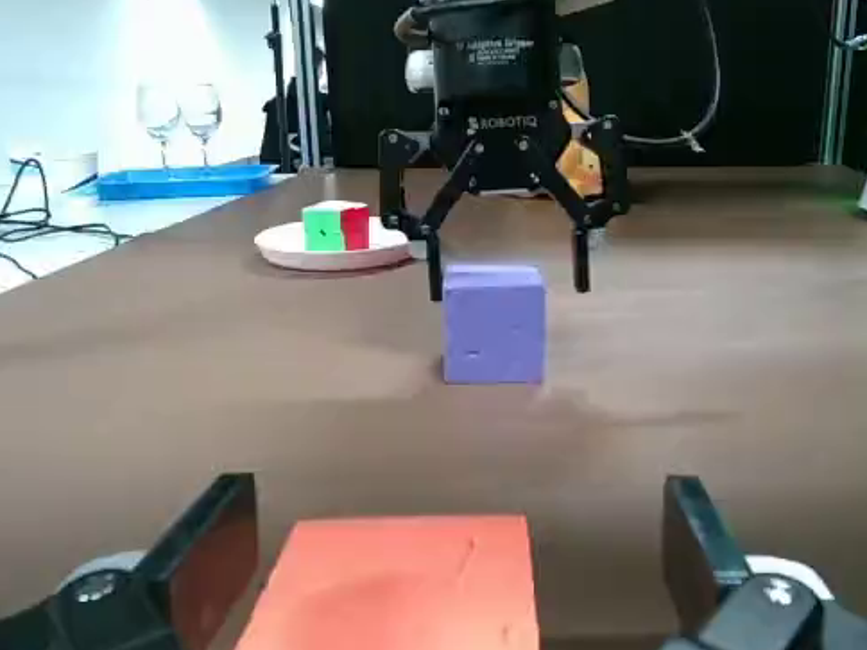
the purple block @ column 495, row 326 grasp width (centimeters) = 6.1
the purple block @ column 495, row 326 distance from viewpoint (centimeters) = 41.0
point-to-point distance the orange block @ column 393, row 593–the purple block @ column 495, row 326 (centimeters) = 25.6
